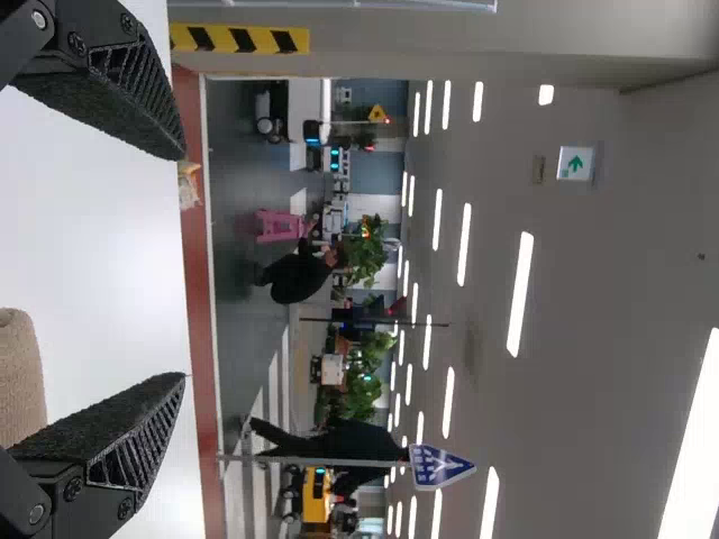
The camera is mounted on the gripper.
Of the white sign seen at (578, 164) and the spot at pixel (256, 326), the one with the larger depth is the spot at pixel (256, 326).
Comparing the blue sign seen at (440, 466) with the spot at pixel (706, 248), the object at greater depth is the blue sign seen at (440, 466).
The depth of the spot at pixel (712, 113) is 2.06 meters.
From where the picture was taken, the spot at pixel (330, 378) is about 9.69 meters away.
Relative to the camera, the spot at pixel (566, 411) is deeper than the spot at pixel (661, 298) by 1.04 meters.
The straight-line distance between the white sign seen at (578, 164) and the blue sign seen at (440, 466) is 2.45 meters.
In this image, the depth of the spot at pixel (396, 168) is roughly 10.16 meters.
